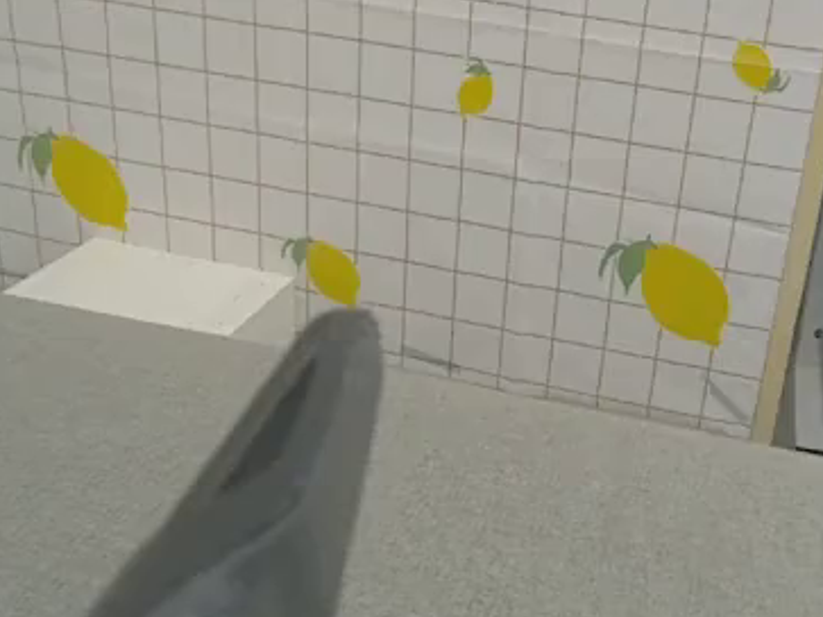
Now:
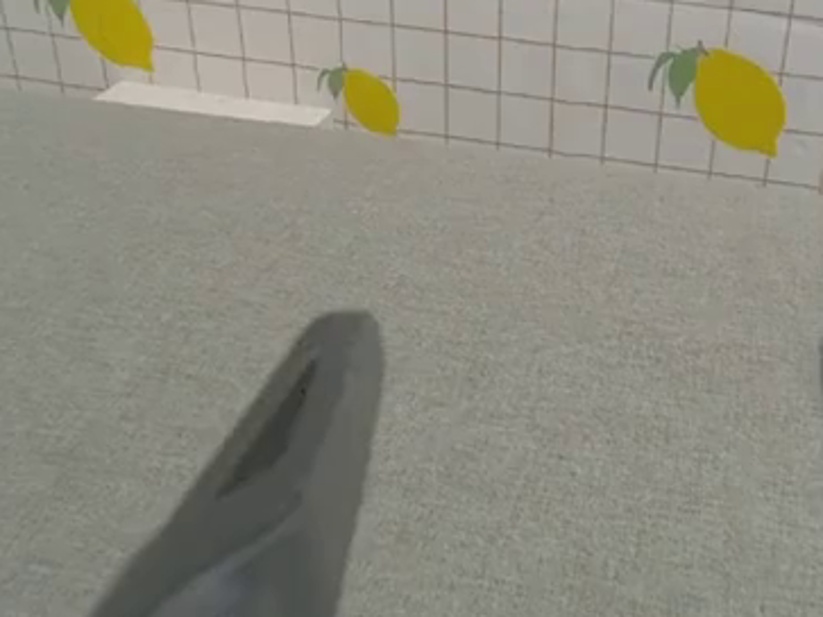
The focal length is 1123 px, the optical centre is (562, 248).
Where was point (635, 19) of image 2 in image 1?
[588, 211]
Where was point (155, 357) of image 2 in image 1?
[26, 607]
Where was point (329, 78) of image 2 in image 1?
[294, 247]
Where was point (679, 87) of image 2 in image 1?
[627, 276]
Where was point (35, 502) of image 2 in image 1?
out of view
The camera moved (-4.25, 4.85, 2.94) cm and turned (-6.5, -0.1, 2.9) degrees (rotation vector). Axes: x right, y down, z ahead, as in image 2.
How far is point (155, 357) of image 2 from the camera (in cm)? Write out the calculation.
Same point in image 1: (26, 607)
Lens distortion: small
Corrected for the turn = (26, 607) rotated by (6.5, 0.1, -2.9) degrees = (60, 496)
Disparity in y = 496 - 357 = 139 px
Pixels from centre = 496 - 248 = 248 px
Depth = (focal length * move down - pixels from centre * move ahead) / disparity = (1123 * 4.85 - 248 * 2.94) / 139 = (5446.55 - 729.12) / 139 = 4717.43 / 139 = 33.9 cm
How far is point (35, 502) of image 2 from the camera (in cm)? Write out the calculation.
Same point in image 1: out of view, so can't triangulate
Estimated depth ≈ 27.8 cm
